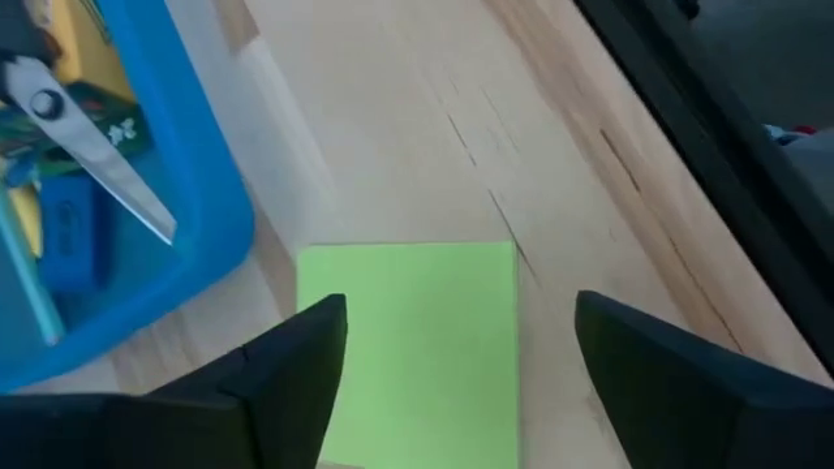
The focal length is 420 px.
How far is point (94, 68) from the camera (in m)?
0.160
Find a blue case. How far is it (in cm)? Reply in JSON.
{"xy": [149, 293], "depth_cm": 13.3}
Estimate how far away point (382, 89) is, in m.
0.149
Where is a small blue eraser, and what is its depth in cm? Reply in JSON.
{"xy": [68, 266], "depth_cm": 17.8}
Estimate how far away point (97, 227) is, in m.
0.179
